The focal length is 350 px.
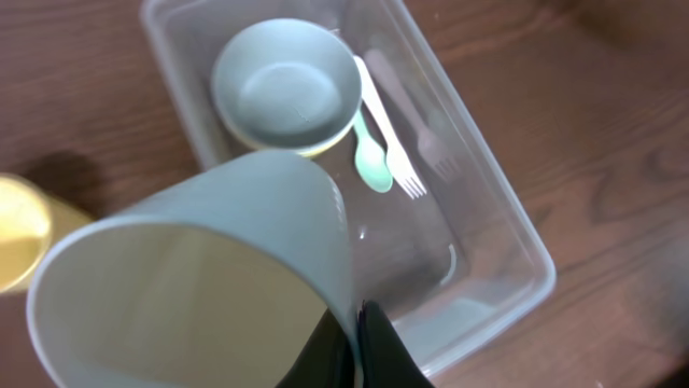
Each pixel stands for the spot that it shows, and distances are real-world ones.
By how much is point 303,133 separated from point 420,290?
18.0 cm

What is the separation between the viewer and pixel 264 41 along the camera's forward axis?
0.977 feet

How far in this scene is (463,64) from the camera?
389 mm

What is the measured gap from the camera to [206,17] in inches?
10.88

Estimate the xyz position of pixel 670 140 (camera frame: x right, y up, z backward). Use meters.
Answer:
(0.371, 0.062, -0.397)

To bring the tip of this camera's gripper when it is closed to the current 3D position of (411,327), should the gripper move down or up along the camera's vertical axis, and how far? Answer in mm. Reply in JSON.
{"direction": "down", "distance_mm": 85}

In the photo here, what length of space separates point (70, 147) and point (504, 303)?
424 mm

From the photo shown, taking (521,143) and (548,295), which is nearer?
(548,295)

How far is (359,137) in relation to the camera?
13.46 inches

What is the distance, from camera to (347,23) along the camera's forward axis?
373mm

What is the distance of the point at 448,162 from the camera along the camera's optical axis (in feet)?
1.165

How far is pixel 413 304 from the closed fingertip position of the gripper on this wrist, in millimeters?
241

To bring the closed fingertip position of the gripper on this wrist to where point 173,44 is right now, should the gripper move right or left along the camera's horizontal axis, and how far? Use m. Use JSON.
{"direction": "left", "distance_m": 0.137}

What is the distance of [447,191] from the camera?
0.347 meters

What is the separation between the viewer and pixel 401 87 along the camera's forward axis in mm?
369

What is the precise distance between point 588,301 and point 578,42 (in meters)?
0.299

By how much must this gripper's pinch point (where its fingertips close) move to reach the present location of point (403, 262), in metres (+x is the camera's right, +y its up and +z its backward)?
(0.053, -0.029, -0.230)

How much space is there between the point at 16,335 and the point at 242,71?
0.918ft

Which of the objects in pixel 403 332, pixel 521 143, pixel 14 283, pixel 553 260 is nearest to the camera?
pixel 14 283

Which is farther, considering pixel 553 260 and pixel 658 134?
pixel 658 134

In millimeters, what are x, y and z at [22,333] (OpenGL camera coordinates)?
(-259, -110, -275)

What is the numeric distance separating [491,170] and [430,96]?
101 mm

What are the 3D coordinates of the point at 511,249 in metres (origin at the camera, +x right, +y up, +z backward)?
(0.162, -0.054, -0.343)

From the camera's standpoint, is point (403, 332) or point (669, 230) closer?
point (403, 332)

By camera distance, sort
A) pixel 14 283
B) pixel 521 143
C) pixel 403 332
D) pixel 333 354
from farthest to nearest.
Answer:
pixel 521 143 → pixel 403 332 → pixel 14 283 → pixel 333 354

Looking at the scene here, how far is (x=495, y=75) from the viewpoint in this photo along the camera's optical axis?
0.390m

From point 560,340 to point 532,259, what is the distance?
0.078 m
